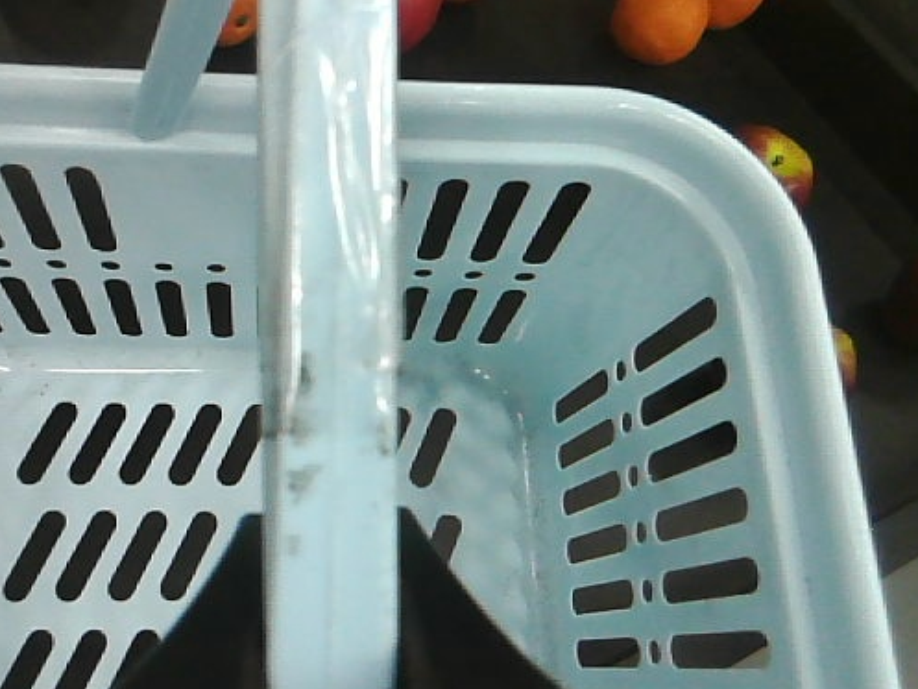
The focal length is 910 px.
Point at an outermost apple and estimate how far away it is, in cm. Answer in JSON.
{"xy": [776, 150], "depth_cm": 60.2}
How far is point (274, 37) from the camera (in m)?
0.104
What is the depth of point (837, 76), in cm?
74.3
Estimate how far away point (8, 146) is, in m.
0.232
